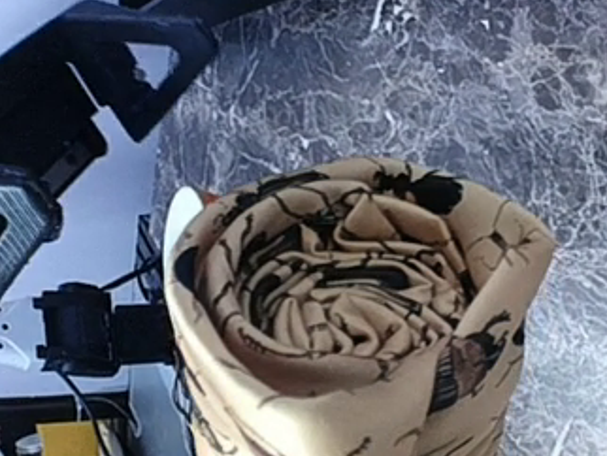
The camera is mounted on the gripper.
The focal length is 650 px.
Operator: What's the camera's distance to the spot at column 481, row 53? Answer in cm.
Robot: About 26.7 cm.
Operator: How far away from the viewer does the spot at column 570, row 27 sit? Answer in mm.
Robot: Approximately 222 mm.
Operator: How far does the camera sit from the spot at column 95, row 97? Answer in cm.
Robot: 26.9 cm.
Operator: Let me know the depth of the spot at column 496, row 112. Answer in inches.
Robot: Its depth is about 10.3 in.
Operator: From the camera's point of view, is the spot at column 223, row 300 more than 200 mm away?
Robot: nope
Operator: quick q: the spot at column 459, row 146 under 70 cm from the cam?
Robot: yep
